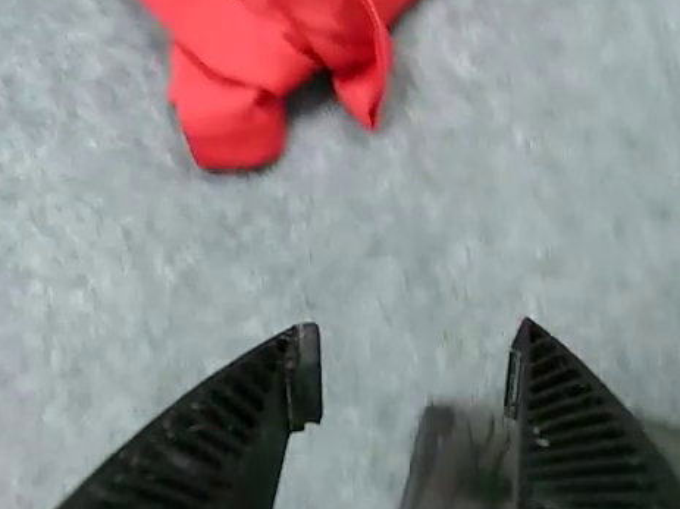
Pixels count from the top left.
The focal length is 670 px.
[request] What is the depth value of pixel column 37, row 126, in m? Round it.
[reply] 0.26 metres
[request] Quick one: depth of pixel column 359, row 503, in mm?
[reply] 250 millimetres
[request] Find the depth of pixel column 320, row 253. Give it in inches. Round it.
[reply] 10 inches
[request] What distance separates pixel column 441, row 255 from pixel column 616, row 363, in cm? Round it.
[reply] 8 centimetres
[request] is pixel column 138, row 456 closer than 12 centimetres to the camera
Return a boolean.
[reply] true
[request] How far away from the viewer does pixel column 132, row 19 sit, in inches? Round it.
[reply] 10 inches
